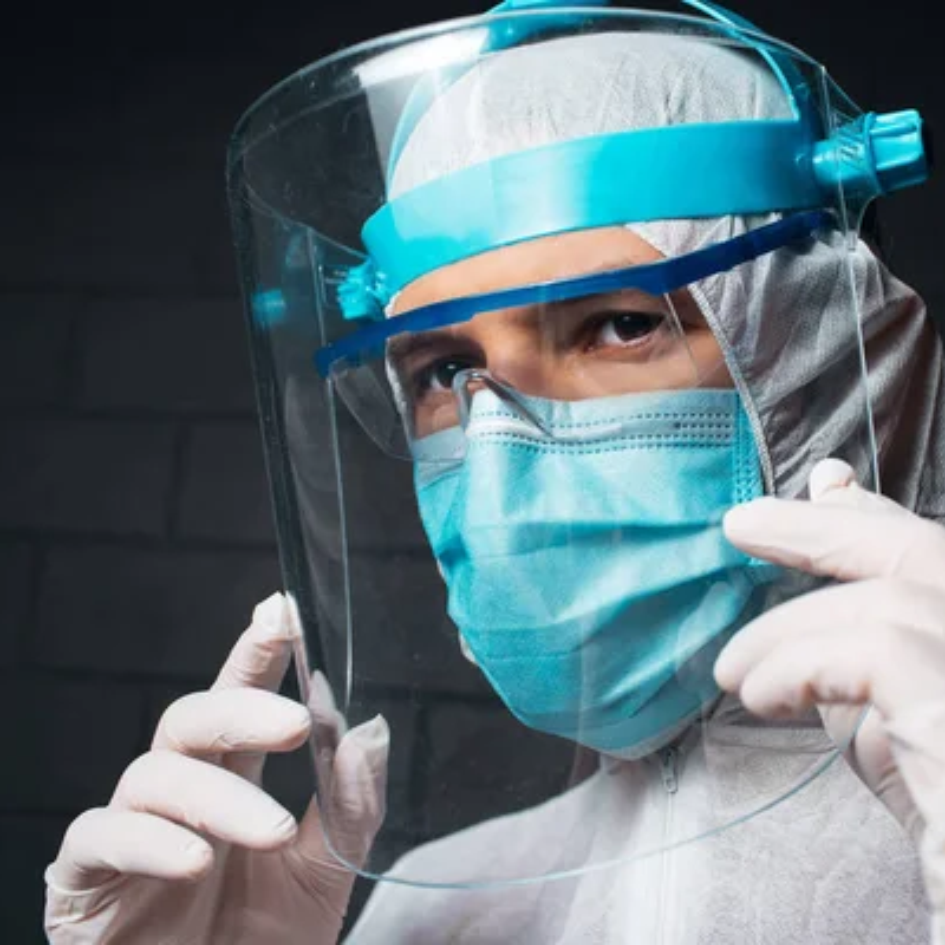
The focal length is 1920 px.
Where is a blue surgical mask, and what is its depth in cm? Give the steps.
Pixel: (596, 556)
Edges: (568, 405), (634, 754)
Apparent size = √((634 - 568)² + (754 - 405)²) = 355 px
Real size ≈ 12.5 cm
Distance from the camera = focal length · real size / apparent size = 1920 · 12.5 / 355 = 67.6 cm
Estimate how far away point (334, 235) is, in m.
0.732
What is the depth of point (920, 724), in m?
0.583
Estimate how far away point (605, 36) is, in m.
0.727
